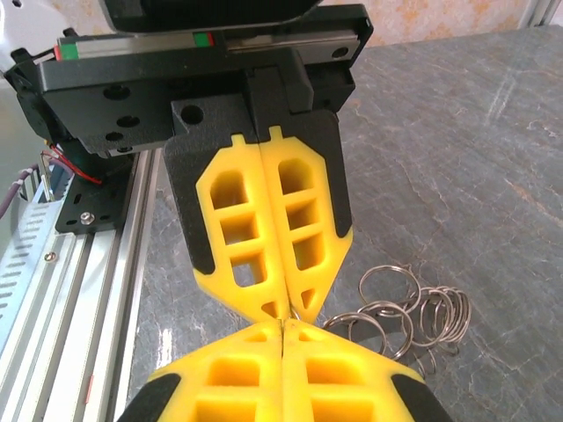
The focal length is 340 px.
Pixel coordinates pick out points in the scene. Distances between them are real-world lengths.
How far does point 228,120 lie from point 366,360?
2.81 inches

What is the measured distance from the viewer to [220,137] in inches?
3.80

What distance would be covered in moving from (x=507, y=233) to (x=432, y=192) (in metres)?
0.079

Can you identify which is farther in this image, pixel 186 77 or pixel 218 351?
pixel 186 77

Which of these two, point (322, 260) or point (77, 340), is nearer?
point (322, 260)

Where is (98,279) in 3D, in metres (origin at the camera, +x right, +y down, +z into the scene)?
(-0.175, 0.067, 0.321)

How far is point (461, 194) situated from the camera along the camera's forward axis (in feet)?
1.191

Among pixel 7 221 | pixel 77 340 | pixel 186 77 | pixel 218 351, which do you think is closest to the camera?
pixel 218 351

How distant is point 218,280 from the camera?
0.320ft

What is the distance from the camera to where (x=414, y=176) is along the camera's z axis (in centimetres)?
38.6

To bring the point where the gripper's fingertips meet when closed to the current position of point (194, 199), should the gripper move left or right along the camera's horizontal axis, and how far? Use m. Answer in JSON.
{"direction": "left", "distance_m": 0.025}

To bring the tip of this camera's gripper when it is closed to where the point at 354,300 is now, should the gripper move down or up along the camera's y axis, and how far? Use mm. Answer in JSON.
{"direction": "down", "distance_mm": 43}

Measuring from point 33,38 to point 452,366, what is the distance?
42.7 centimetres

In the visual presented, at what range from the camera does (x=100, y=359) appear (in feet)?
0.891

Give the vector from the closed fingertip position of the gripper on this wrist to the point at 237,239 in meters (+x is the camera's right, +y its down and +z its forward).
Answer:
(-0.015, -0.025, 0.017)

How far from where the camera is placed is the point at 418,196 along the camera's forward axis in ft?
1.197

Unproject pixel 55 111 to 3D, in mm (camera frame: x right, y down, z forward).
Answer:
(-62, -26, 93)

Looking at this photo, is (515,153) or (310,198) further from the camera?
(515,153)

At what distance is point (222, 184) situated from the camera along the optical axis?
10.0 cm

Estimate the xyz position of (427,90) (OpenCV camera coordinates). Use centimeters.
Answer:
(21.0, -17.4, 50.3)

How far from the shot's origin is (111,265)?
33.1 centimetres

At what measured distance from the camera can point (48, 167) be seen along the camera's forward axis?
16.10 inches

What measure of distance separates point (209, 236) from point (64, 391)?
253mm

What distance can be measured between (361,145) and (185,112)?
35.5 cm

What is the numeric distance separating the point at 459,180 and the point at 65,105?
0.379 metres

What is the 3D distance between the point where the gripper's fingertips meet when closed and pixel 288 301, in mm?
13

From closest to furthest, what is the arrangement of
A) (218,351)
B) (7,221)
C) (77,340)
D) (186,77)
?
(218,351) → (186,77) → (77,340) → (7,221)
